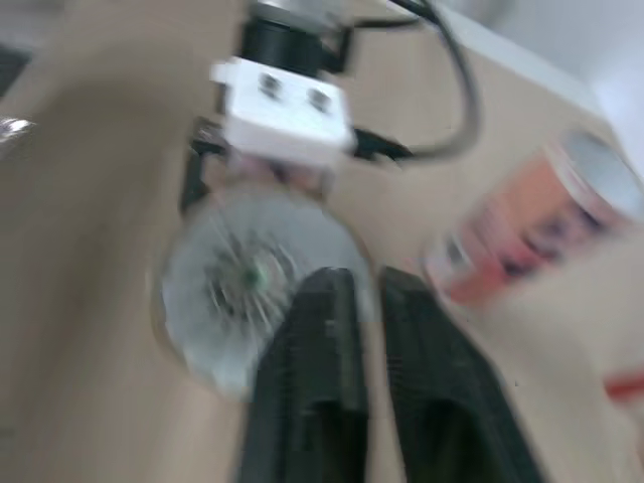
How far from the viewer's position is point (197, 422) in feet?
0.709

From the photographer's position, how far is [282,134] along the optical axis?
0.503 feet

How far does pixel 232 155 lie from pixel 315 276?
0.324 ft

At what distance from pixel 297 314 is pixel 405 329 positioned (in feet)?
0.063

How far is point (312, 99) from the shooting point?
16.7 centimetres

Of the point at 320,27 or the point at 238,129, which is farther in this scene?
the point at 320,27

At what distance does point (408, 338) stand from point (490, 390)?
0.59 inches

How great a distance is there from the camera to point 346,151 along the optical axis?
0.551 feet

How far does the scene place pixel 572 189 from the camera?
23.9 centimetres

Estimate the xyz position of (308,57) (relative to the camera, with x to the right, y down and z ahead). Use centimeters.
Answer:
(-0.8, -10.0, 21.1)

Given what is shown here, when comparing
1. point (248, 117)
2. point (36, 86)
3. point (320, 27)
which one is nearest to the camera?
point (248, 117)

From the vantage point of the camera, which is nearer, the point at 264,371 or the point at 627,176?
the point at 264,371

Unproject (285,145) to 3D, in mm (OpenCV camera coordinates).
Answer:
(-15, -39, 158)

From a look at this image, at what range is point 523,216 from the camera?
26.5cm

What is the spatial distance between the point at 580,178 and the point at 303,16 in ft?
0.612

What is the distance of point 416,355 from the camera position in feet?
0.209

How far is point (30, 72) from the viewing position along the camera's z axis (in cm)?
29.2

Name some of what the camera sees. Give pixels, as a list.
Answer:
- white shuttlecock [248,271]
